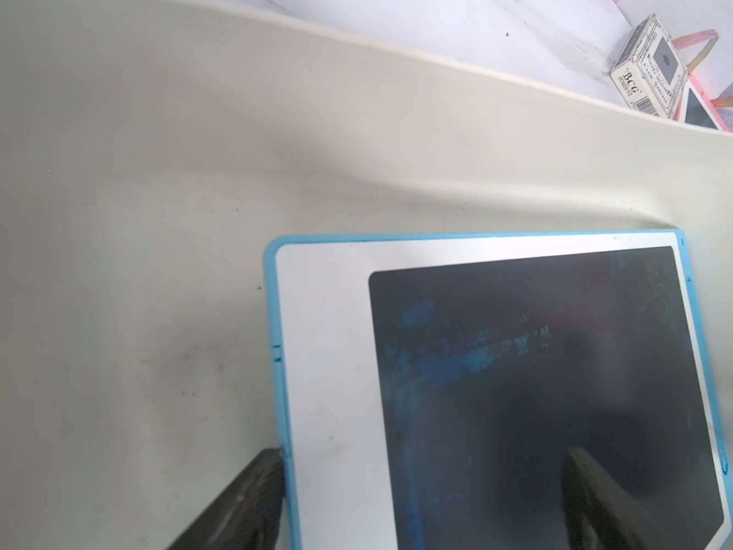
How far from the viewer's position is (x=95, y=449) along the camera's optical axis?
11.8 centimetres

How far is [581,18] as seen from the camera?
27.0cm

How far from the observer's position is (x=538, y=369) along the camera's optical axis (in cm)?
13.9

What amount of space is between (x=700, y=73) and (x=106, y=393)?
0.53m

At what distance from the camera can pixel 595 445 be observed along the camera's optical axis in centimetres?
14.9

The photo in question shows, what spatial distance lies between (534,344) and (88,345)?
0.484ft

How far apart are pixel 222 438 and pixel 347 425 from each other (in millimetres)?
52

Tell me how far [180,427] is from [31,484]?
3.2cm

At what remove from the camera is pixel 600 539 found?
7.2 cm

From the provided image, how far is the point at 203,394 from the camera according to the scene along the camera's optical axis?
13.1 cm

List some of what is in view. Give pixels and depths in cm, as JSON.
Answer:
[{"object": "blue-framed writing tablet", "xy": [503, 341], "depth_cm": 13.3}]

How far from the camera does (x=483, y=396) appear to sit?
0.12 metres

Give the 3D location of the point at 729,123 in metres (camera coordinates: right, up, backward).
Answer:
(0.407, 0.160, -0.349)

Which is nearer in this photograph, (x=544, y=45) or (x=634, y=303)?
(x=634, y=303)

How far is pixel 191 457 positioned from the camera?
0.415ft

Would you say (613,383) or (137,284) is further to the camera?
(613,383)

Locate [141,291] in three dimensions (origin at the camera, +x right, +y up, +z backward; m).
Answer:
(-0.068, -0.004, -0.129)

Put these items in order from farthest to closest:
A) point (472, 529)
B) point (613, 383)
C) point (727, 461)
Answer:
point (727, 461)
point (613, 383)
point (472, 529)
